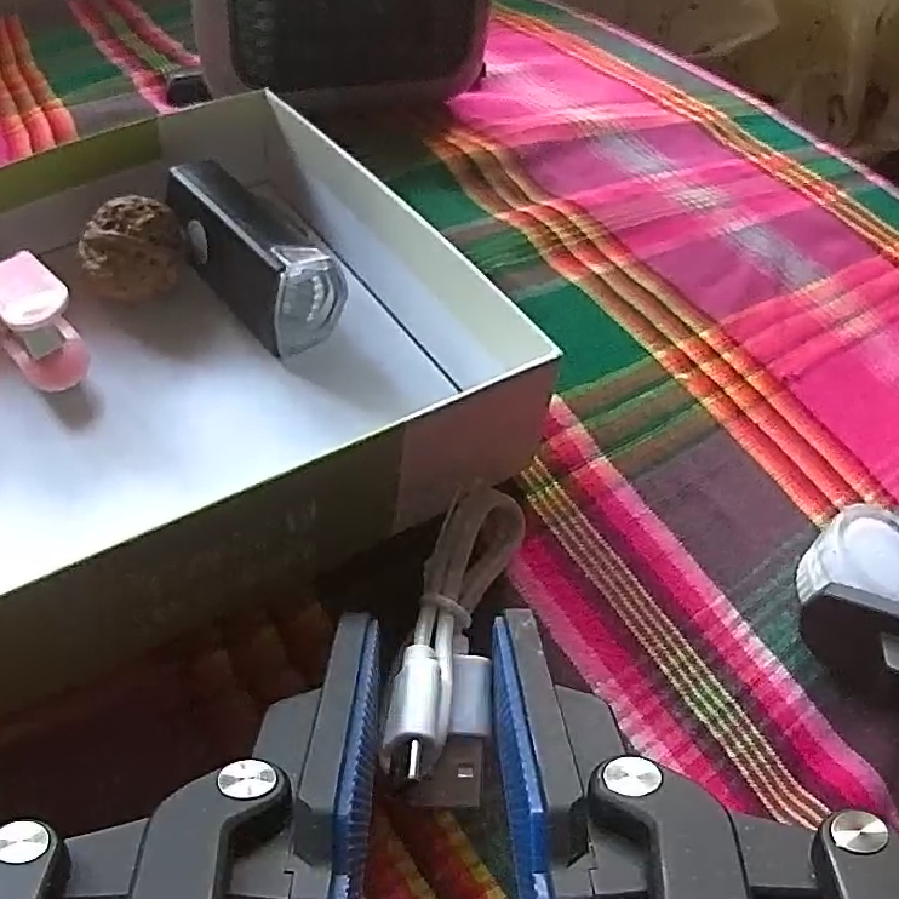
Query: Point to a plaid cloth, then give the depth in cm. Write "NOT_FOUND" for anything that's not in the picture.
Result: (x=738, y=299), 22 centimetres
